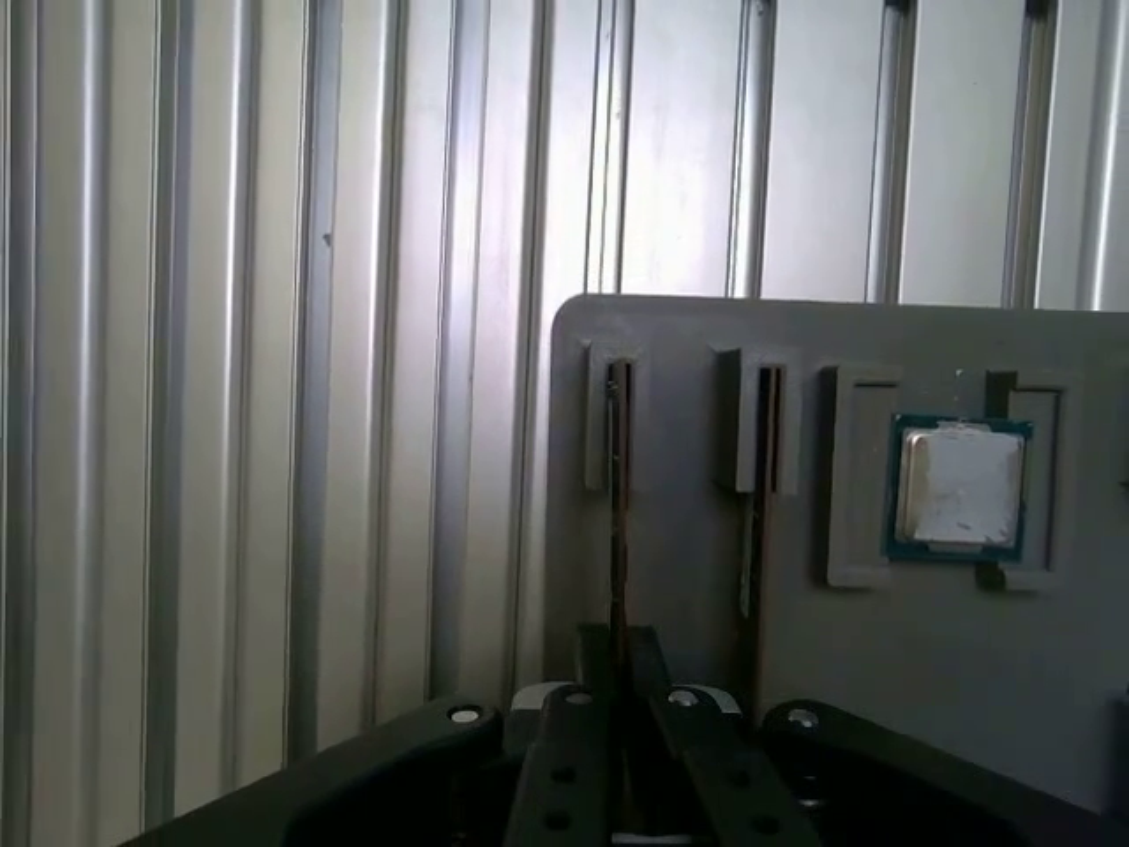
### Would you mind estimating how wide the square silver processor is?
3.2 centimetres

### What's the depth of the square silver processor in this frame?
17.4 centimetres

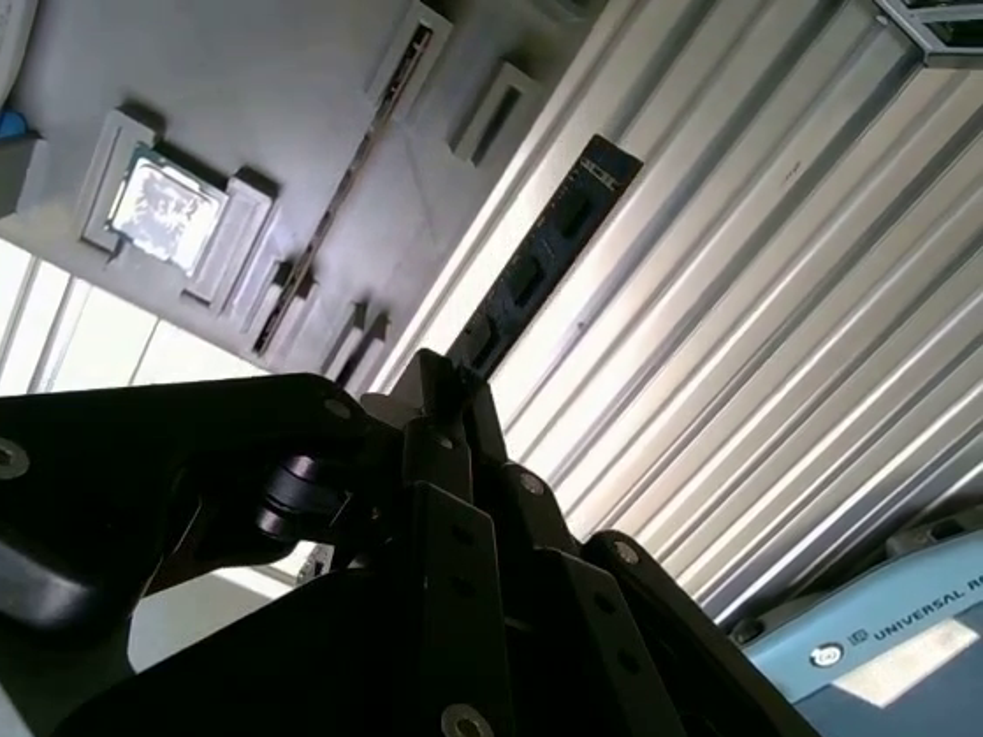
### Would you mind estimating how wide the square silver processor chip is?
3.7 centimetres

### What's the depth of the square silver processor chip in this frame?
26.3 centimetres

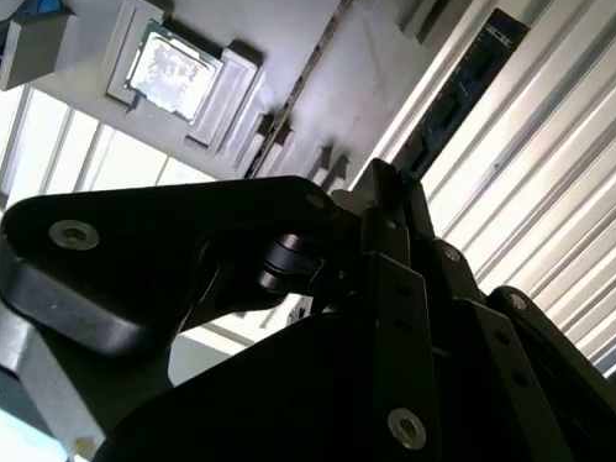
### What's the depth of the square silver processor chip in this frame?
23.1 centimetres

